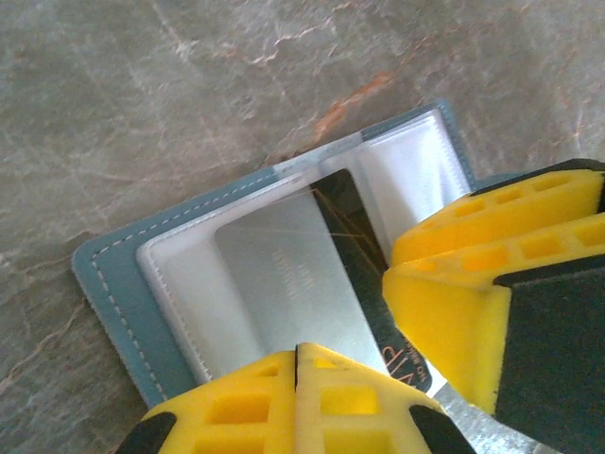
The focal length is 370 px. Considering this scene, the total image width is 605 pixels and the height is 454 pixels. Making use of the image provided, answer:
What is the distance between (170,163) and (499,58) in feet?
0.686

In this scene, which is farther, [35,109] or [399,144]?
[399,144]

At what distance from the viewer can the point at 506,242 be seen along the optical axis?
0.300ft

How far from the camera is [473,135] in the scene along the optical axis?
18.9 centimetres

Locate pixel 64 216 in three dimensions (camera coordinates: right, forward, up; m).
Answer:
(-0.054, 0.085, 0.003)

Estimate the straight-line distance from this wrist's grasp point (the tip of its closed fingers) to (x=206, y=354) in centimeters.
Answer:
2.5

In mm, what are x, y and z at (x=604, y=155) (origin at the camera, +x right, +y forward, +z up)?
(248, 298, 58)

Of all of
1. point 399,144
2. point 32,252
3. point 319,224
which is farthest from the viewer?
point 399,144

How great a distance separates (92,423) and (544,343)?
0.326ft

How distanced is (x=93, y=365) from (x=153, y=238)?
0.032 metres

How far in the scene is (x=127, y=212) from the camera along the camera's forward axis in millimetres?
93

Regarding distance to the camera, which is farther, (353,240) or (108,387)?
(353,240)

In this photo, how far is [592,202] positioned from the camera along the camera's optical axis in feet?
0.337

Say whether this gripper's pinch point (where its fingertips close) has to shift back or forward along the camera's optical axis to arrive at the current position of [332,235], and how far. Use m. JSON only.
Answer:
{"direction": "forward", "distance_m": 0.026}

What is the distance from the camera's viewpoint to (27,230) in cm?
8.1

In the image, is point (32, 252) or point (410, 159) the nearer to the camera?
point (32, 252)

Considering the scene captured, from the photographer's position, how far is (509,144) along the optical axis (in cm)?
21.1

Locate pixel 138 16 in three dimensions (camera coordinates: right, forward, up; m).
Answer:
(-0.043, 0.100, 0.057)

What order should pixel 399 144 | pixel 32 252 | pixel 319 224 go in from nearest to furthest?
pixel 32 252, pixel 319 224, pixel 399 144

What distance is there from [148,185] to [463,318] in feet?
0.274

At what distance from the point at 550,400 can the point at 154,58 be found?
12.8cm

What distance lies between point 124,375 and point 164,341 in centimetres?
1.2

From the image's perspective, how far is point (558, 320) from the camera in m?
0.073

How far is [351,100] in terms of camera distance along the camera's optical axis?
142 mm

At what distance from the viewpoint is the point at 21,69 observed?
3.30 inches

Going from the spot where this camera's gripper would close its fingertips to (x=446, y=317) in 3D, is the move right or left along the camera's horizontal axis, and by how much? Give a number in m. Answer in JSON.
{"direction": "right", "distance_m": 0.034}

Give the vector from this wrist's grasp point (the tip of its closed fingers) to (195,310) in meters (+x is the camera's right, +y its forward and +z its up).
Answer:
(-0.027, 0.001, 0.014)
